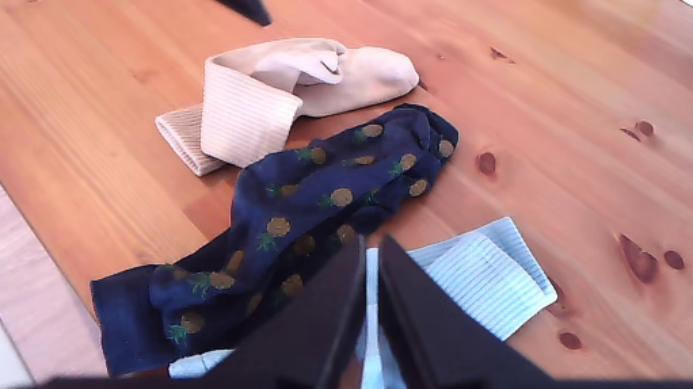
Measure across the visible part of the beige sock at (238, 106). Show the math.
Physical size: about 18.7 cm
Edge pixels: (166, 139), (370, 47)
Size in pixels = sqrt((370 - 166)^2 + (139 - 47)^2) = 224 px
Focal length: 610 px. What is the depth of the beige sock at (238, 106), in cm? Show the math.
Depth = focal length * physical size / size in pixels = 610 * 18.7 / 224 = 50.9 cm
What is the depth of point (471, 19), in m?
0.623
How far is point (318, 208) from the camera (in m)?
0.423
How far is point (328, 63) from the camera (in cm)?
50.1
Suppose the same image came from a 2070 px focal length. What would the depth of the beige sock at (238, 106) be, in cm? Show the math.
Depth = focal length * physical size / size in pixels = 2070 * 18.7 / 224 = 172.8 cm
